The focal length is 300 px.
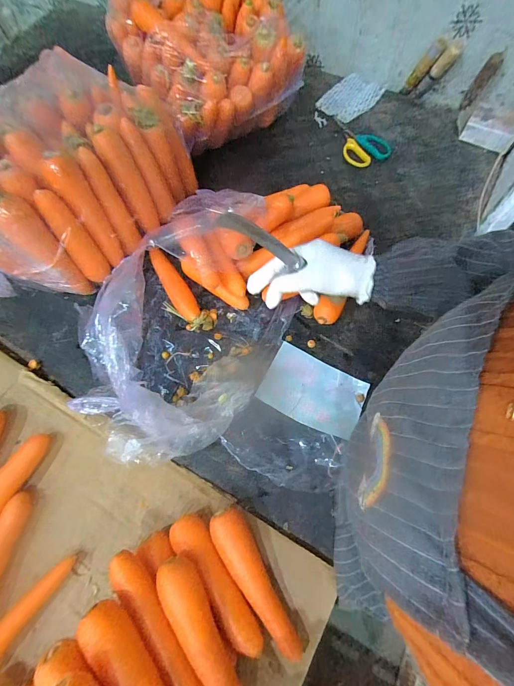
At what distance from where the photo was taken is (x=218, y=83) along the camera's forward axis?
0.476 m

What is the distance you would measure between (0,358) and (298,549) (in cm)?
50.5

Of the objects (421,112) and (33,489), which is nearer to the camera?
(33,489)

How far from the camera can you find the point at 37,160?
381 mm

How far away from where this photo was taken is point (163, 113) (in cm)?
45.4

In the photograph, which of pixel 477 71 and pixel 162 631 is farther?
pixel 477 71

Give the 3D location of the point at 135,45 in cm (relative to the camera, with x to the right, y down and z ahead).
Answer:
(-20.6, -50.3, 51.2)

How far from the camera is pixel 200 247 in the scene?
0.464 metres

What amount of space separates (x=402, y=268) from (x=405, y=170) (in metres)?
0.382

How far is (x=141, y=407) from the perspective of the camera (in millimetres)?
359

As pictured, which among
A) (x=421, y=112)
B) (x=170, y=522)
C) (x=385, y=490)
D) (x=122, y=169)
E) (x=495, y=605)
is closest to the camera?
(x=495, y=605)

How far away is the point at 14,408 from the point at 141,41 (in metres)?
0.623

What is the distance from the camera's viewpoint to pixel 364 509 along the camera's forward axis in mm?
197

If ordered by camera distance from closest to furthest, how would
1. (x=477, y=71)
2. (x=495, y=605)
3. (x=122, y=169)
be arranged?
(x=495, y=605) < (x=122, y=169) < (x=477, y=71)

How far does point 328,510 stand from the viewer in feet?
1.263

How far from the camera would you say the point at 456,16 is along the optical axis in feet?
1.659

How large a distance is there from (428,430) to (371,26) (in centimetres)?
78.0

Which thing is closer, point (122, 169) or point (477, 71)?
point (122, 169)

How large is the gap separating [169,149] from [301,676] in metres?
0.701

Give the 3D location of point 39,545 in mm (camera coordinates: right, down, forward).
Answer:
(-273, 253, 379)

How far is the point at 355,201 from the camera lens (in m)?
0.556

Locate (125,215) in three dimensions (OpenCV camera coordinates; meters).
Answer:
(-0.199, -0.193, 0.460)

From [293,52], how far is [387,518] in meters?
0.642
